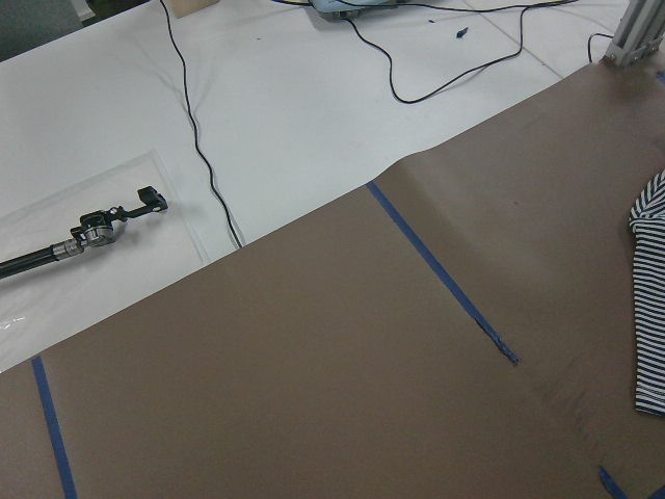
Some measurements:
[INFO] nearer to lens (the surface at [65, 228] / the surface at [555, 382]): The surface at [555, 382].
[INFO] point-to-point distance the surface at [31, 281]–the surface at [600, 82]: 31 in.
[INFO] distance between the surface at [561, 290] and the surface at [555, 382]: 4 in.
[INFO] true distance the surface at [65, 228] to the surface at [73, 284]: 4 in.
[INFO] extra depth of the surface at [600, 82] over the surface at [205, 473]: 8 in.
[INFO] depth diff the surface at [73, 284] - the surface at [561, 290]: 7 in.
